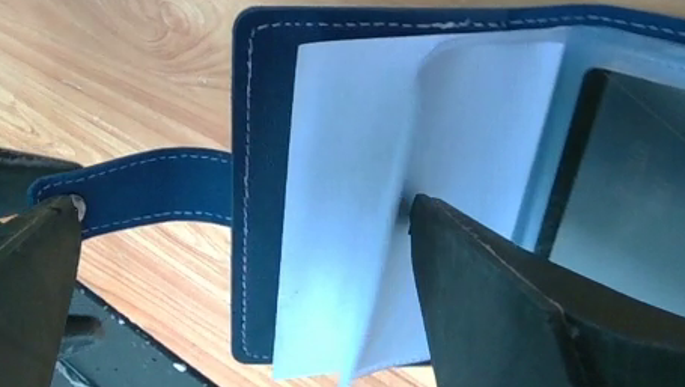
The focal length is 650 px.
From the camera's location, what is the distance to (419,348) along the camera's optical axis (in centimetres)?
17.7

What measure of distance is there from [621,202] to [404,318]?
0.058m

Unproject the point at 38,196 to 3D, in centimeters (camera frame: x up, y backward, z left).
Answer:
(-0.1, -14.1, 7.0)

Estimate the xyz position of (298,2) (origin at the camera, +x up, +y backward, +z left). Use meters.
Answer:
(0.058, -0.191, 0.013)

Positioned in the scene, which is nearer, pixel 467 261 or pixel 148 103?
pixel 467 261

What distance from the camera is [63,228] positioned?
12.8 centimetres

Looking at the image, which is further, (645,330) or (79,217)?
(79,217)

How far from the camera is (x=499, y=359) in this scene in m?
0.102

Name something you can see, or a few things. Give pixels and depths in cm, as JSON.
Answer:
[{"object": "inner leaves", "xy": [365, 213], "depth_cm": 14.7}]

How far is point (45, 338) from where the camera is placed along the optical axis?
11.8cm

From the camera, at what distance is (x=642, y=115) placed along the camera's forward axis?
0.503 feet

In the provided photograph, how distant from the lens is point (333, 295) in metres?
0.157

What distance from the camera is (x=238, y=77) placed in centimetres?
12.9

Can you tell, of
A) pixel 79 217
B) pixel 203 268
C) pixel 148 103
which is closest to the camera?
pixel 79 217

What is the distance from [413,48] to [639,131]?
59 mm

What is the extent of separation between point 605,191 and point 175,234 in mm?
173

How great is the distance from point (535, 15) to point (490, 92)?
19 mm

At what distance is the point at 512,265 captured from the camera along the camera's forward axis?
0.339 feet
